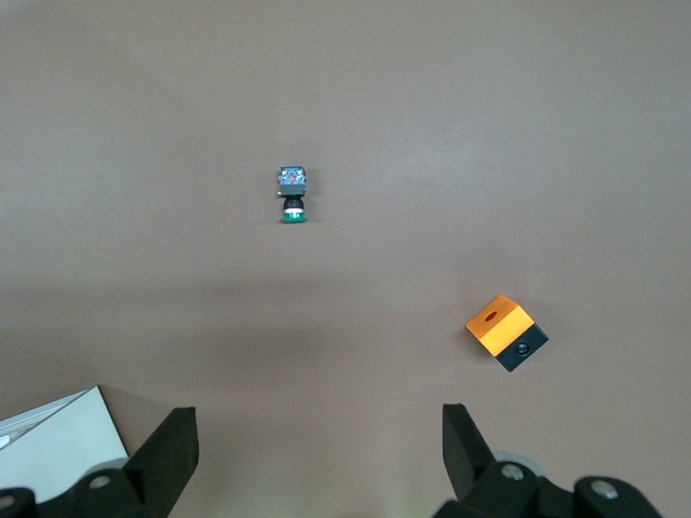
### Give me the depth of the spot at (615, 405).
25.7 inches

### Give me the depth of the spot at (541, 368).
25.5 inches

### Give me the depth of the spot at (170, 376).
26.1 inches

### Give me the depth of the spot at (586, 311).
25.0 inches

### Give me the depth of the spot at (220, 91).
23.8 inches

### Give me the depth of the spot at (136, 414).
26.4 inches

